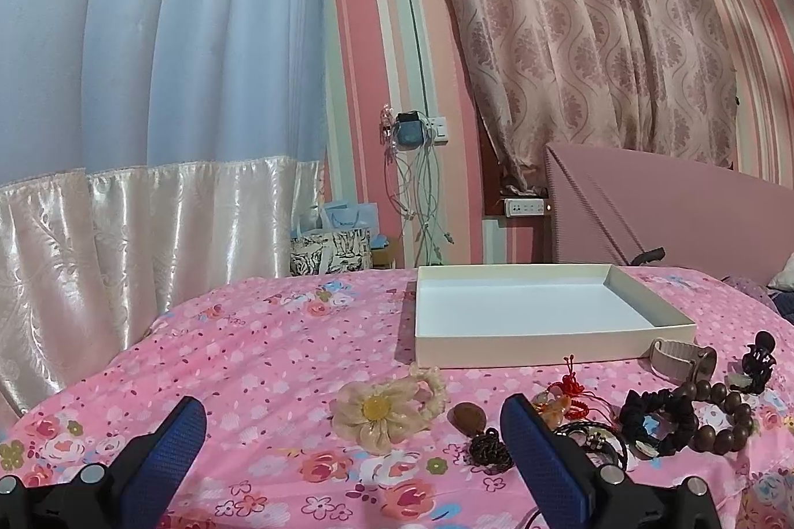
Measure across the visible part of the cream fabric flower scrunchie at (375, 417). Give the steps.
Real size ≈ 9.1 cm
Opposite edges: (332, 428), (447, 396)
Size in the image = √((447 - 332)² + (428 - 396)²) = 119 px
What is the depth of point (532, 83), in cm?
93.8
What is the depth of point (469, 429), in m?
0.236
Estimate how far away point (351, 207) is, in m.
1.188
